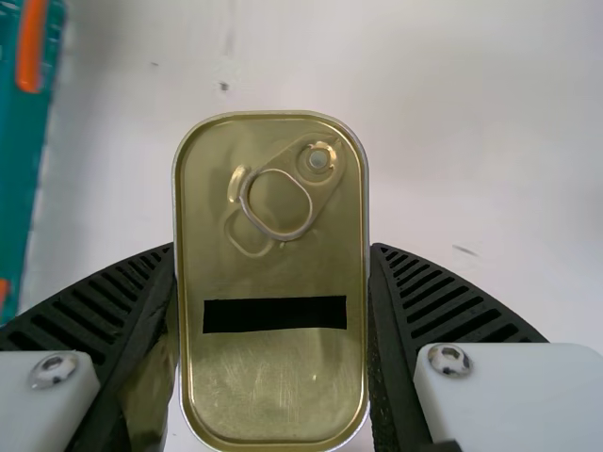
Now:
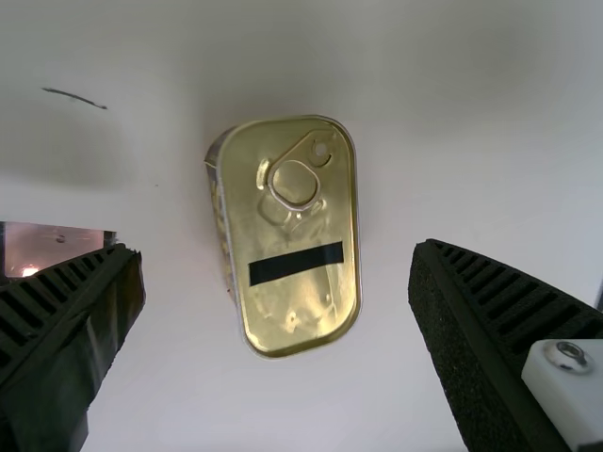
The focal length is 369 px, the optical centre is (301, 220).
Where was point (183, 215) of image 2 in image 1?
hidden
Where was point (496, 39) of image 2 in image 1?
out of view
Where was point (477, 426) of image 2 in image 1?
on the gripper
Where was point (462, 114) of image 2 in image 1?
out of view
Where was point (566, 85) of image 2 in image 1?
out of view
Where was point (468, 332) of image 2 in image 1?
on the gripper
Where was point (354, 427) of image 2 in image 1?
out of view
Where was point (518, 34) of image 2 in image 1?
out of view
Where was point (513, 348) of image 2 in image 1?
on the gripper
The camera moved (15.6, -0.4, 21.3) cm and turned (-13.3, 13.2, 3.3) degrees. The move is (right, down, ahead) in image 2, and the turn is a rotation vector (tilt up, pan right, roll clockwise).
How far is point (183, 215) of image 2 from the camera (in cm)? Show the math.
Same point in image 1: hidden, so can't triangulate
Estimated depth ~ 17.4 cm
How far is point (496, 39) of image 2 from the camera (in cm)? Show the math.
Same point in image 1: out of view, so can't triangulate
Estimated depth ~ 21.6 cm
